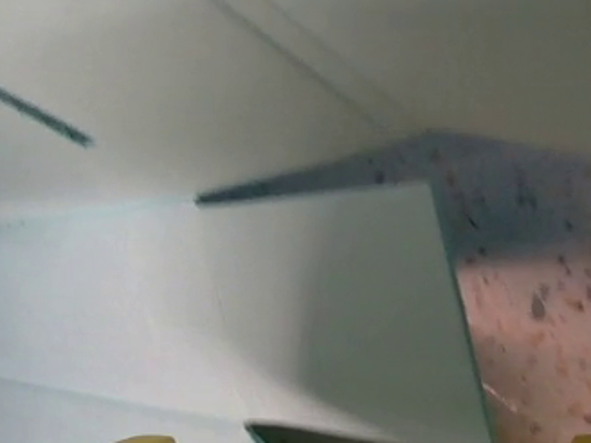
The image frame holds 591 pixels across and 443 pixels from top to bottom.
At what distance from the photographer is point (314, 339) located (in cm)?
12.6

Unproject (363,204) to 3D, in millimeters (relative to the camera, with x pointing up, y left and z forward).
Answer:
(3, -11, 115)

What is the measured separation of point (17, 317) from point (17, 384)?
0.020 metres

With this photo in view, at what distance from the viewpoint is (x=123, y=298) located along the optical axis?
161 mm

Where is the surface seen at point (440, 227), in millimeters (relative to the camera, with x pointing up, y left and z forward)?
(-1, -22, 107)

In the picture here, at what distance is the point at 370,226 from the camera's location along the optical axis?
0.377 feet

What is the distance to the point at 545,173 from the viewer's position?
10.4 cm

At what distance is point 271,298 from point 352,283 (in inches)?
0.76

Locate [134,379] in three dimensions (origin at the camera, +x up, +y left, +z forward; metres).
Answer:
(-0.036, 0.036, 0.165)

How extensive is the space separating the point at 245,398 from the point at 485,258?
0.058 metres

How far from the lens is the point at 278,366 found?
0.439 ft

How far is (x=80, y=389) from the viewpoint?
18.0 cm

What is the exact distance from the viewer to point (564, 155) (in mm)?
102

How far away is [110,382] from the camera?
0.172 meters

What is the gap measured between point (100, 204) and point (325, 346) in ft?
0.216

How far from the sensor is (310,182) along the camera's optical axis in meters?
0.135

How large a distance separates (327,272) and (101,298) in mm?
67

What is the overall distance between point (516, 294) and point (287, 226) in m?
0.041
